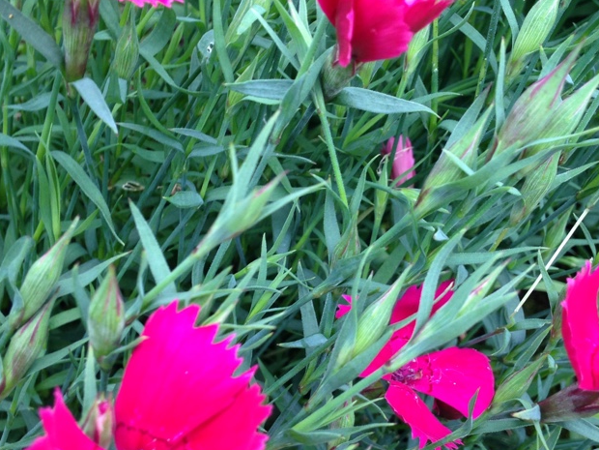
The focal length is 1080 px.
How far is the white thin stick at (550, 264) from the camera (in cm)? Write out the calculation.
Edges: (588, 207), (511, 318)
Physical size ≈ 2.5 cm
Size in the image = √((588 − 511)² + (318 − 207)²) = 135 px
Depth = focal length × physical size / size in the image = 1080 × 2.5 / 135 = 20.0 cm
